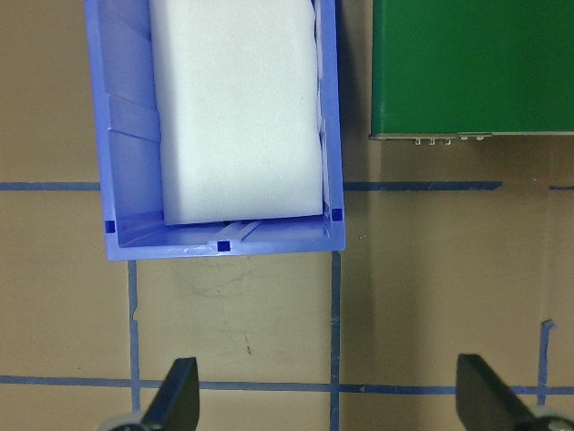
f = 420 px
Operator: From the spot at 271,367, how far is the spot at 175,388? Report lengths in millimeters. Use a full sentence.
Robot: In the real scene, the spot at 271,367 and the spot at 175,388 are separated by 406 millimeters, point to point.
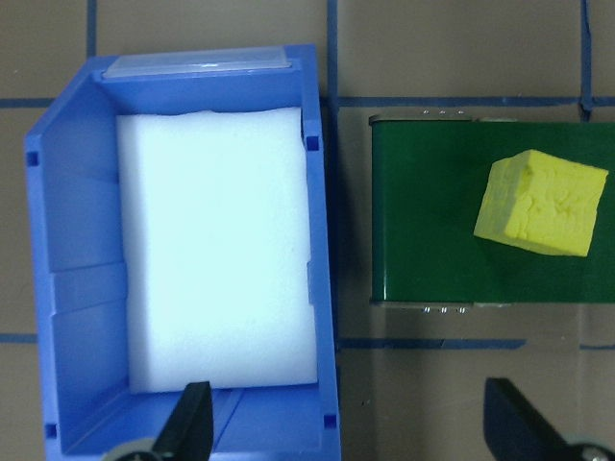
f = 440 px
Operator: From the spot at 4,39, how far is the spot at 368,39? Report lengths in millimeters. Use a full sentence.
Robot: In the real scene, the spot at 4,39 and the spot at 368,39 are separated by 368 millimeters, point to point.
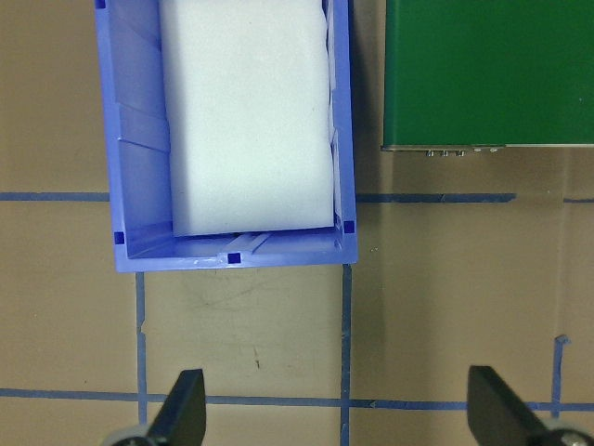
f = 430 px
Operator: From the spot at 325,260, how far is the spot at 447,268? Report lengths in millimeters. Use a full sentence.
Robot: In the real scene, the spot at 325,260 and the spot at 447,268 are separated by 199 millimeters, point to point.
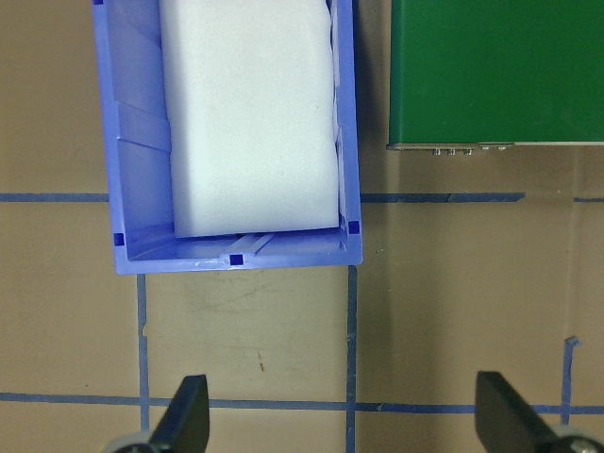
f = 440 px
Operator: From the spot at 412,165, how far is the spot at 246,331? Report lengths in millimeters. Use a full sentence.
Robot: In the real scene, the spot at 412,165 and the spot at 246,331 are separated by 263 millimeters, point to point.
